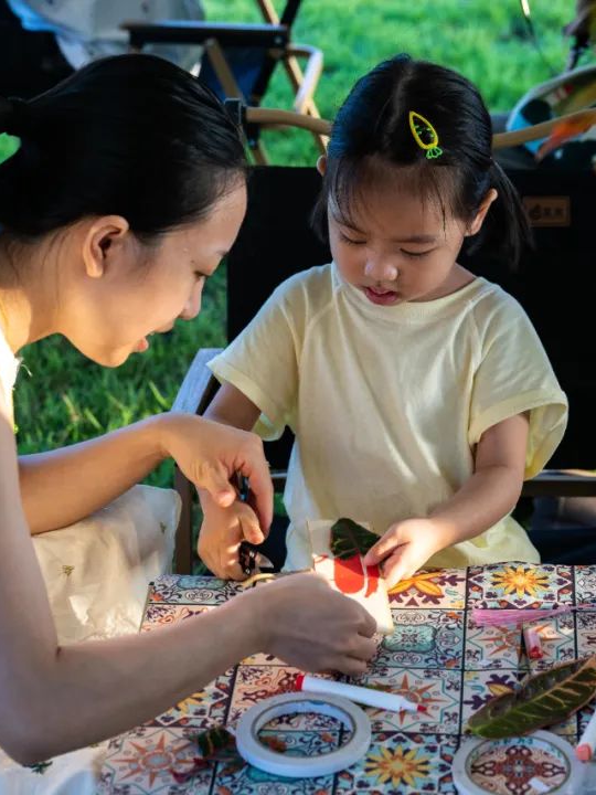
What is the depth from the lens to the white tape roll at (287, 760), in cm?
130.8
